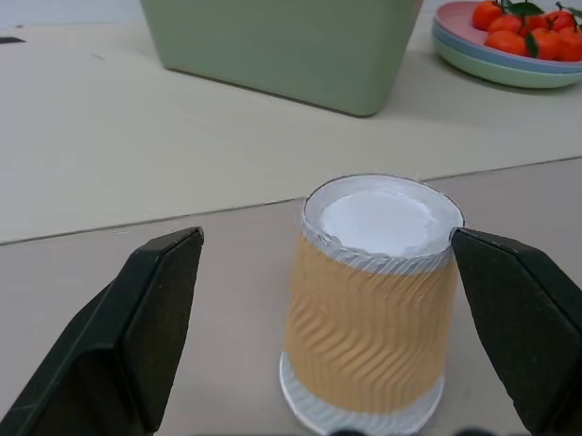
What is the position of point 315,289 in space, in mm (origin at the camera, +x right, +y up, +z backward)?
(8, -23, -121)

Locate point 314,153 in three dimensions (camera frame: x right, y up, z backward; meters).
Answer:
(0.019, 0.052, -0.299)

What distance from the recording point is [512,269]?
0.244 ft

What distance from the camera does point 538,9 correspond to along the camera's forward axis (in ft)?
1.411

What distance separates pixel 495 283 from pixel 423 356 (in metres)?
0.054

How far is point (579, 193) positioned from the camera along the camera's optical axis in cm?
27.4

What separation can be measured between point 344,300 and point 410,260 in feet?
0.077

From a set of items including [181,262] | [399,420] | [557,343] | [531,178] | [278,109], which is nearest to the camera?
[557,343]

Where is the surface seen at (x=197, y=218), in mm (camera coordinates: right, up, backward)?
(-58, 0, -236)

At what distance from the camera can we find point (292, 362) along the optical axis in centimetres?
14.4

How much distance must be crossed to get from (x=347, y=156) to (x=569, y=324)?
0.247 metres

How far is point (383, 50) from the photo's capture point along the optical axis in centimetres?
29.8

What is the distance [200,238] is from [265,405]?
0.288 ft

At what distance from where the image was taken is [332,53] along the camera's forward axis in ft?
1.028

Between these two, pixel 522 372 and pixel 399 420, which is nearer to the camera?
pixel 522 372

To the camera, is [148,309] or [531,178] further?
[531,178]

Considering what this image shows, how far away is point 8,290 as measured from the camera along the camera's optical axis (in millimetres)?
193

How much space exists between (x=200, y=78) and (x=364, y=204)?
1.042 ft

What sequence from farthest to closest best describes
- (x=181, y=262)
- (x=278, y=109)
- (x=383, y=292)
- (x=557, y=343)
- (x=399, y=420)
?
(x=278, y=109), (x=399, y=420), (x=383, y=292), (x=181, y=262), (x=557, y=343)

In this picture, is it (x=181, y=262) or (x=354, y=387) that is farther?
(x=354, y=387)

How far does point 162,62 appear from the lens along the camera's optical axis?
39.8 centimetres

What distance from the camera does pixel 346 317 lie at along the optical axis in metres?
0.117

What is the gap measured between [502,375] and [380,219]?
58mm
